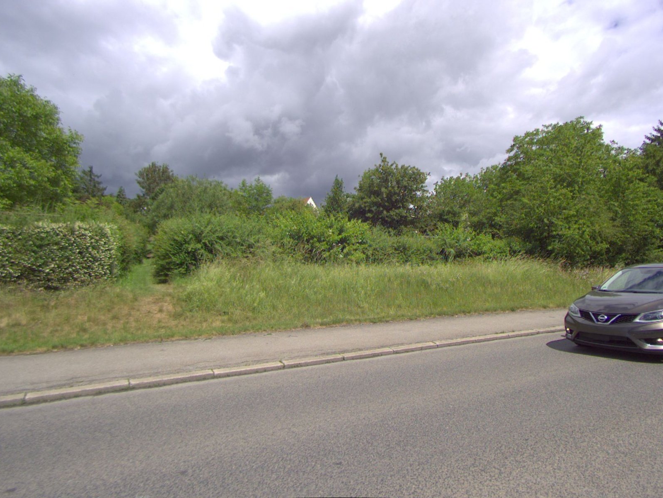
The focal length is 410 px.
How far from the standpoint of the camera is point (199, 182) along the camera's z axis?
28751 millimetres

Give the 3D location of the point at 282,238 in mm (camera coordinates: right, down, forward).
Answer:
(-1836, -367, 15398)

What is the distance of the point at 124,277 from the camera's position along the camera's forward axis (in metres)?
14.4

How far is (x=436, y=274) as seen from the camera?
15.1 m

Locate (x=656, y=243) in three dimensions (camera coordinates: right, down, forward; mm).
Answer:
(22331, -336, 27461)

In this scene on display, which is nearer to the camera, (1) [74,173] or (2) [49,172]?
(2) [49,172]

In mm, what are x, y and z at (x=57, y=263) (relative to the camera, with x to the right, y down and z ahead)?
(-6555, 331, 9945)

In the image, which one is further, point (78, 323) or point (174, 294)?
point (174, 294)

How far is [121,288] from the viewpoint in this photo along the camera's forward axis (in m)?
10.7

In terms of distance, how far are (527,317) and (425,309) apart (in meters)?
2.58

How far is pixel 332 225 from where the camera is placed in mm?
17764

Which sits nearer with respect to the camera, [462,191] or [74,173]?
[74,173]

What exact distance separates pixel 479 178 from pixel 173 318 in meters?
51.6

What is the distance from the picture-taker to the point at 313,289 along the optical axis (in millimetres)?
12045

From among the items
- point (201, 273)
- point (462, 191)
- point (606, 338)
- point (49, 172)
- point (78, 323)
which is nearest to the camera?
point (606, 338)

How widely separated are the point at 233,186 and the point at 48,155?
1525 cm

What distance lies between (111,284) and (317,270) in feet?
19.7

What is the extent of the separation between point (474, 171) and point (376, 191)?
31335 millimetres

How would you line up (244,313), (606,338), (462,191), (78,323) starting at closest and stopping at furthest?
1. (606,338)
2. (78,323)
3. (244,313)
4. (462,191)

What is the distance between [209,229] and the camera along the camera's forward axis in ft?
44.8

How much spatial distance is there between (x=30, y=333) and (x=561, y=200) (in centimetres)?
2314

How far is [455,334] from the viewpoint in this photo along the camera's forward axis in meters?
8.10

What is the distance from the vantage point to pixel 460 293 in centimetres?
1427
